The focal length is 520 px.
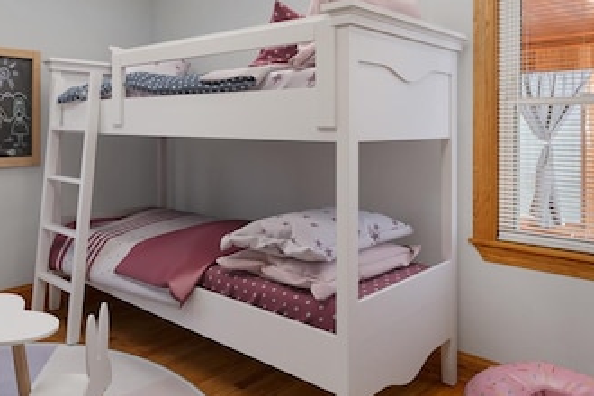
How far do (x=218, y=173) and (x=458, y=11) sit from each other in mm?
1758

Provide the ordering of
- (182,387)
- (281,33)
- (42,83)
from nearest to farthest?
(281,33), (182,387), (42,83)

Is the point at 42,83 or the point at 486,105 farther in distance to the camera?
the point at 42,83

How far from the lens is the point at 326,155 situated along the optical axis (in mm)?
3005

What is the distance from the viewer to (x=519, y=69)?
8.15 feet

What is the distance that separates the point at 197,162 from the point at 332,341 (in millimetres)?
2090

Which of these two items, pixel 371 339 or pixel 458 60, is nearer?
pixel 371 339

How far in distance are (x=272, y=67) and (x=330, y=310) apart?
94cm

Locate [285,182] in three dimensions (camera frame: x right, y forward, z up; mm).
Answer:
(-89, 3207, 100)

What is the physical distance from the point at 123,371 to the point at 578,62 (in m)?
2.41

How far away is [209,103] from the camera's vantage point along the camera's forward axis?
213 centimetres

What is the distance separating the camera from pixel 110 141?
3.62 metres

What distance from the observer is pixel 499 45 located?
250cm

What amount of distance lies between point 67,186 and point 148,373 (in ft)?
5.06

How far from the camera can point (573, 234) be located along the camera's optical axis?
2446 millimetres

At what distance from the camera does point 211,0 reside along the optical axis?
3499 millimetres

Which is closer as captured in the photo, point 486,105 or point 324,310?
point 324,310

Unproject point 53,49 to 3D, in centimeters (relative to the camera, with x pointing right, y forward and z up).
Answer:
(-165, 325, 101)

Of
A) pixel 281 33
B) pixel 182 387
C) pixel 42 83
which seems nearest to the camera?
pixel 281 33

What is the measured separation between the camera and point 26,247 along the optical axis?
3220 millimetres

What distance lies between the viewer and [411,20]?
2.05 meters

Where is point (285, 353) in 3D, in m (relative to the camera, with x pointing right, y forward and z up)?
(-0.06, 2.06, -0.58)

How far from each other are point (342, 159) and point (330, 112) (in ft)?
0.53
